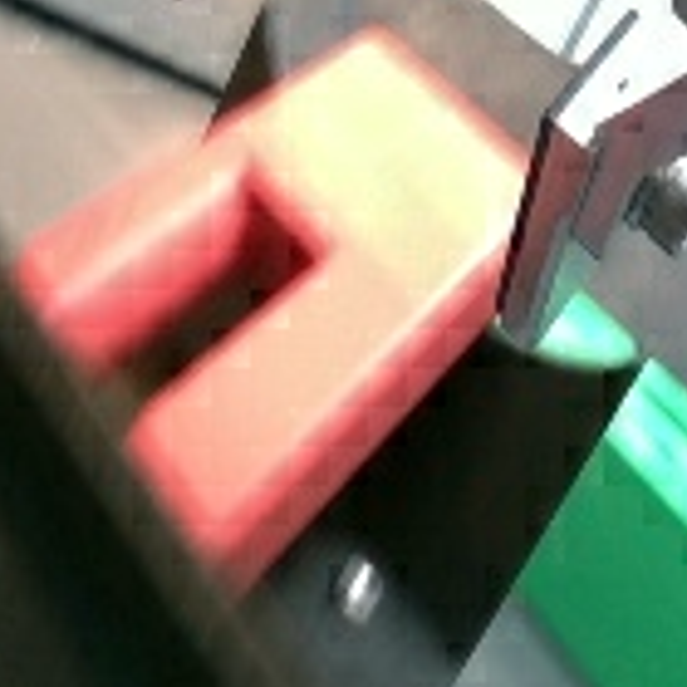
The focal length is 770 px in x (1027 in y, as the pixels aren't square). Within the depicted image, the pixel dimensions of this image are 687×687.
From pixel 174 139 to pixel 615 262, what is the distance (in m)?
0.361

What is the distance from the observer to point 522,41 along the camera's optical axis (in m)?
0.619

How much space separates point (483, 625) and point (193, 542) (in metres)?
0.102

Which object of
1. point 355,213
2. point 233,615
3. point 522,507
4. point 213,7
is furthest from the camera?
point 213,7

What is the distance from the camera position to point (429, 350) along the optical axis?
5.76 inches

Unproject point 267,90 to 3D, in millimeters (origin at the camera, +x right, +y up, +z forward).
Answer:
(-21, 51, 203)

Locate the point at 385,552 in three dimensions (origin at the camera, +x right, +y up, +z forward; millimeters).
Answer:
(10, -37, 189)

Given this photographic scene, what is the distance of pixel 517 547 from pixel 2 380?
112mm

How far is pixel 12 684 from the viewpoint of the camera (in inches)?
4.50

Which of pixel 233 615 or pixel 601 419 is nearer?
pixel 233 615

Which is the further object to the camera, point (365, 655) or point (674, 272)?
point (674, 272)

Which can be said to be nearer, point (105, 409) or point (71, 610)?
point (105, 409)

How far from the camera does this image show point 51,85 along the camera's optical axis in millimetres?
298

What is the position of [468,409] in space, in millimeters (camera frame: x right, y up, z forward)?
(29, -11, 179)

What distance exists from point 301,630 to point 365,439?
3.3cm

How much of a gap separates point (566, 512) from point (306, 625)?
0.112 metres

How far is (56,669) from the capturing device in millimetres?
121

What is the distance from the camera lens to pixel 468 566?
18.0cm

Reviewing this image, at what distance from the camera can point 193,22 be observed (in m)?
0.452

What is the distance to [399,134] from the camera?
6.61 inches

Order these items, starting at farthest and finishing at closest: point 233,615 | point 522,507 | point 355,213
point 522,507
point 355,213
point 233,615

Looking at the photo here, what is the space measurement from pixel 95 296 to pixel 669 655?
0.576ft

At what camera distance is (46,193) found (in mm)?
231
